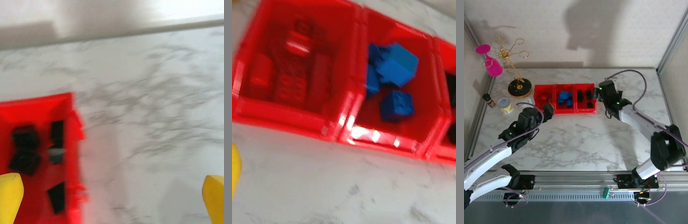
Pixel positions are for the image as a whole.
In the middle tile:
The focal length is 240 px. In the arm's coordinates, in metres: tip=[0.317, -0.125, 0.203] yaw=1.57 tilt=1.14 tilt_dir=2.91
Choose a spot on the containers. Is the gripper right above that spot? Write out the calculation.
Containers: pixel (285, 120)
Spot straight below the gripper: (273, 202)
Error right in the picture ≈ -0.009 m, ignoring height (the point only appears right of the landing spot because of the viewpoint)
Error up in the picture ≈ 0.075 m
Picture right, in the arm's axes = (cos(yaw), sin(yaw)) = (cos(1.57), sin(1.57)) = (0.001, 1.000)
Picture up, in the arm's axes = (-sin(yaw), cos(yaw)) = (-1.000, 0.001)
Move = error right * picture right + error up * picture up = -0.009 * (0.001, 1.000) + 0.075 * (-1.000, 0.001) = (-0.075, -0.009) m
Target = tip + move = (0.317, -0.125) + (-0.075, -0.009) = (0.242, -0.134) m
Distance to move = sqrt((-0.075)^2 + (-0.009)^2) = 0.076 m
Lined up (within 0.02 m)? 0.076 >= 0.02, so no
